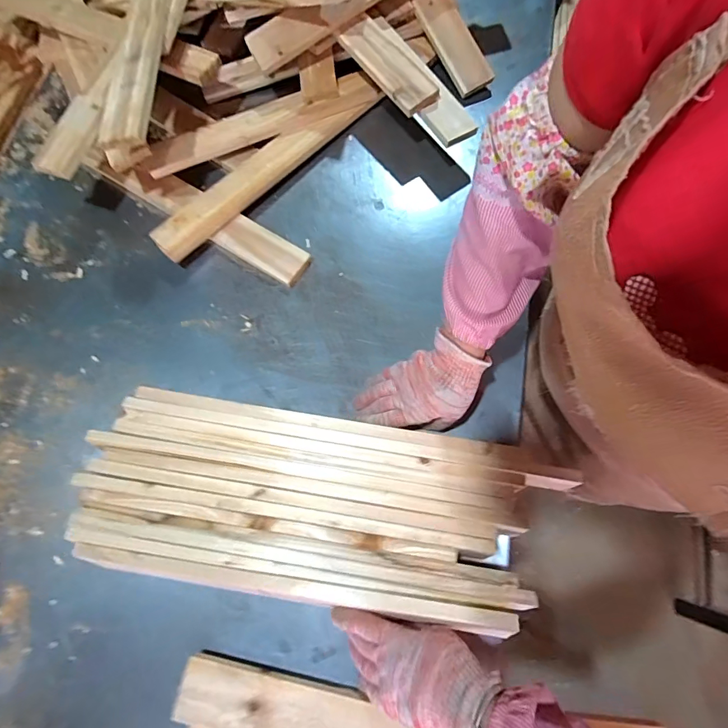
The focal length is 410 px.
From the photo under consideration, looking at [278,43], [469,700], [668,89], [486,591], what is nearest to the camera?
[668,89]

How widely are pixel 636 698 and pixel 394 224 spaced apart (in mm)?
1221

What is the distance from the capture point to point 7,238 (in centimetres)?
66.1

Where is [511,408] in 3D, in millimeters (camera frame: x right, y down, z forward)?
(201, 61, 560)

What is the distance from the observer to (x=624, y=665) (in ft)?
3.36

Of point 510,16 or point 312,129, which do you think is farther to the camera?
point 510,16

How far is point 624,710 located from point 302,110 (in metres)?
1.44

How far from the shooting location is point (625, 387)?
0.24 metres

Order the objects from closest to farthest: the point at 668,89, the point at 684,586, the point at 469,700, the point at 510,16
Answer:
1. the point at 668,89
2. the point at 469,700
3. the point at 510,16
4. the point at 684,586

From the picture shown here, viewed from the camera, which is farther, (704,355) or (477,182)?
(477,182)

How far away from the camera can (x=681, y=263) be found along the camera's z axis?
0.20m

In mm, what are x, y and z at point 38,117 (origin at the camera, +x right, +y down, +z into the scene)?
(-580, -440, 733)

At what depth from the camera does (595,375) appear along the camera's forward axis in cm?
26.2

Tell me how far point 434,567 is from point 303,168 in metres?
0.61

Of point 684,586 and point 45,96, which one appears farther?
point 684,586

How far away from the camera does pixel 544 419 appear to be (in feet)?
1.97

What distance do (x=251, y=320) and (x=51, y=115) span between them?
0.56m

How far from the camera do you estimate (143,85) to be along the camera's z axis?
0.54 metres

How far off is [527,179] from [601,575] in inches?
48.06

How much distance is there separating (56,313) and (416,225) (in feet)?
1.85

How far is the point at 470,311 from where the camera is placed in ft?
1.45

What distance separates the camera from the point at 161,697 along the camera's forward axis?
18.01 inches

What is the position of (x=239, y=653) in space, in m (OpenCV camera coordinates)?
(-0.144, 0.335, 0.475)
